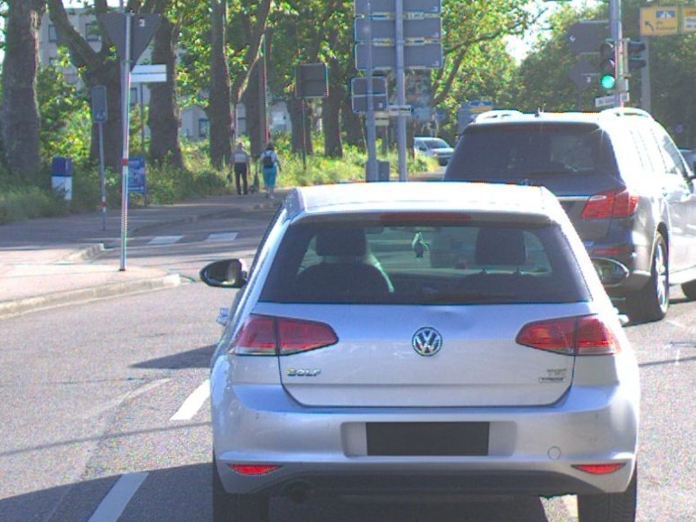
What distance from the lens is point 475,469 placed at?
11.6 m

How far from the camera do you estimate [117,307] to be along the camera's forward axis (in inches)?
1238

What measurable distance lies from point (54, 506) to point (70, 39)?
6082 centimetres

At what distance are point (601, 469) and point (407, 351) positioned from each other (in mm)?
864

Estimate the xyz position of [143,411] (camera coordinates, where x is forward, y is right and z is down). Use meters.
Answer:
(18.84, -1.24, 0.90)

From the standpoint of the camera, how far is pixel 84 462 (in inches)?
622

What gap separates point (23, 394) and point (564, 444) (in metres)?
9.55

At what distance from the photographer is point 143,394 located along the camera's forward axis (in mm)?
20287

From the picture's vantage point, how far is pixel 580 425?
1174 cm

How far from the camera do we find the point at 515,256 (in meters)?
11.9

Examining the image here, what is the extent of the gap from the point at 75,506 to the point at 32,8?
198 ft

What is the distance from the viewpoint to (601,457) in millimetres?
11824

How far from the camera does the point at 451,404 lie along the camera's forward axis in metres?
11.8

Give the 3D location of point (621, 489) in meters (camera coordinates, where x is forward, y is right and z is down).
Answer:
(11.93, 1.06, 0.88)

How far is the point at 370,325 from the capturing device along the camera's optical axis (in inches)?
467

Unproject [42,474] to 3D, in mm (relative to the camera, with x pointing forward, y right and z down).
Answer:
(15321, -1505, 1046)

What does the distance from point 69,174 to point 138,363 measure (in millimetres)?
50040
